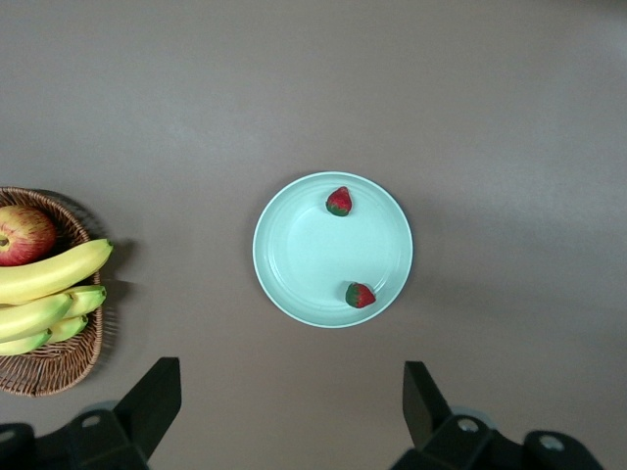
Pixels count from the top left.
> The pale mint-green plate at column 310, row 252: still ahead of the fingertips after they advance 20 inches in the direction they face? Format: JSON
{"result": false}
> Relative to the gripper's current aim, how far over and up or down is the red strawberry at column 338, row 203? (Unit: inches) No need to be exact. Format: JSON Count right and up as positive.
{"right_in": 1, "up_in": 3}
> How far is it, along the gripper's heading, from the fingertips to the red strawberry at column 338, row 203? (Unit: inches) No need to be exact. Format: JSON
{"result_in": 12}
